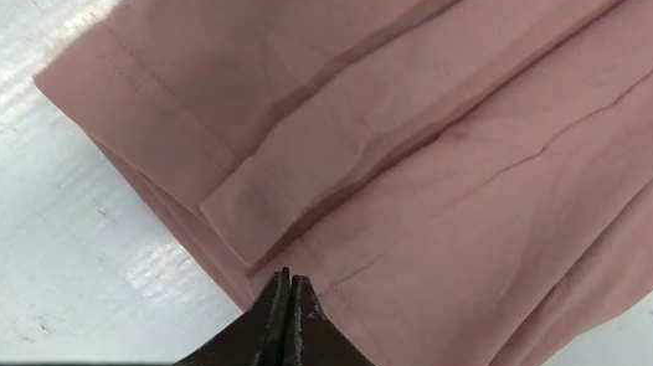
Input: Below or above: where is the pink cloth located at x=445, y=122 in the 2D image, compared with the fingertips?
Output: The pink cloth located at x=445, y=122 appears above the fingertips in the 2D image.
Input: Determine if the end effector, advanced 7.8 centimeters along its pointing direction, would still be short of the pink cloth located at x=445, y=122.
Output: No
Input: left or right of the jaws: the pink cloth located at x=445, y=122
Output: Pretty sure it's right.
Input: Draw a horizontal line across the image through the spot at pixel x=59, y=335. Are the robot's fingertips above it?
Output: Yes.
